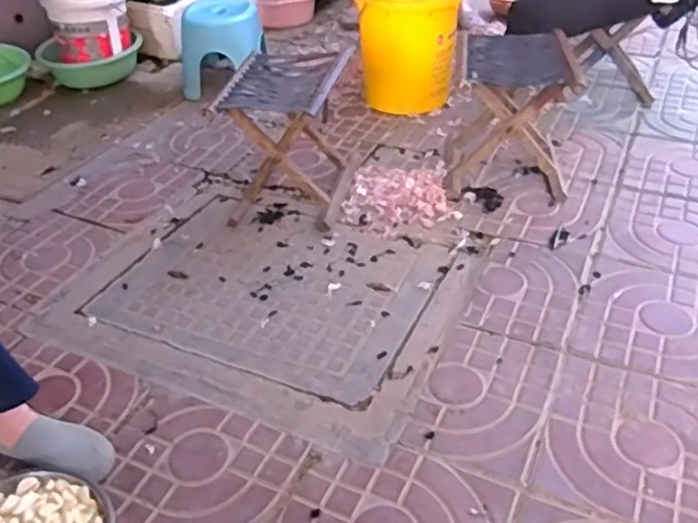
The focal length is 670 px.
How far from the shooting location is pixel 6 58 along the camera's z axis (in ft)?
7.076

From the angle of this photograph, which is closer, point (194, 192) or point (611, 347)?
point (611, 347)

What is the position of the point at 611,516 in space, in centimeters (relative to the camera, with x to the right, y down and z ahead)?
(37.3, 36.3, 95.2)

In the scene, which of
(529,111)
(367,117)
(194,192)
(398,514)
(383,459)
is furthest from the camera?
(367,117)

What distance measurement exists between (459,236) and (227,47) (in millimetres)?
1051

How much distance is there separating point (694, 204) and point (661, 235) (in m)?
0.179

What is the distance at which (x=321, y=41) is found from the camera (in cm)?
251.0

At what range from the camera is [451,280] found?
54.56 inches

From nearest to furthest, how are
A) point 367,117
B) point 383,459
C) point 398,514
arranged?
point 398,514
point 383,459
point 367,117

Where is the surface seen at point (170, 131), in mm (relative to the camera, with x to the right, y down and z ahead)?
(-510, -370, 1926)

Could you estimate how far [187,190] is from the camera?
5.553 feet

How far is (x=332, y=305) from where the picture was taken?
1.348m

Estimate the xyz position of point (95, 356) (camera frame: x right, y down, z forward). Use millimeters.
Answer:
(-463, 174, 1220)

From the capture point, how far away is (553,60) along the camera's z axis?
151.6 cm

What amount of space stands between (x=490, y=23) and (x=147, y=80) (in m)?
1.288

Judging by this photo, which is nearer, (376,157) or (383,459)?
(383,459)

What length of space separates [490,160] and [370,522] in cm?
110.6

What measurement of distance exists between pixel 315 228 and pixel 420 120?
0.600 m

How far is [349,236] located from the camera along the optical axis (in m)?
1.525

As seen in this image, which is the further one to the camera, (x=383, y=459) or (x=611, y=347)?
(x=611, y=347)

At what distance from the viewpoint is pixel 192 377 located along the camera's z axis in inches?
46.45

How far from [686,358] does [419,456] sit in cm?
52.7

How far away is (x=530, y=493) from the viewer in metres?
0.978
